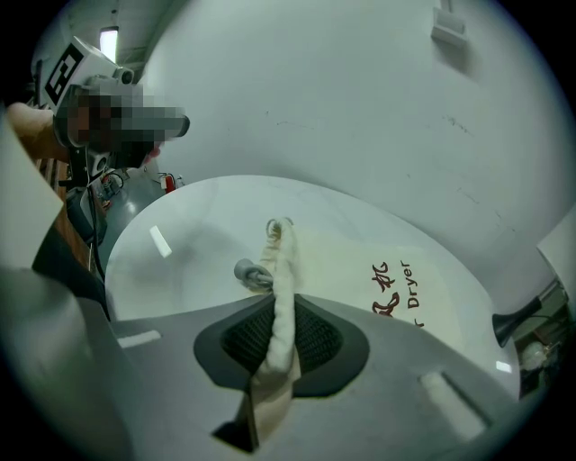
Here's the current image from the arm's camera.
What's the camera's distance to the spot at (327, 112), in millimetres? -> 319
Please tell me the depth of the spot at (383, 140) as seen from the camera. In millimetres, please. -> 278
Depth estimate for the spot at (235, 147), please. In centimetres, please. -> 58.9
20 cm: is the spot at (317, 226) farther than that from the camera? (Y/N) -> Y.
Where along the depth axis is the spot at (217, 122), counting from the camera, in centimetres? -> 56.6
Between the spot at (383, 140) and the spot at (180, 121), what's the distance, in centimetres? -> 42.5
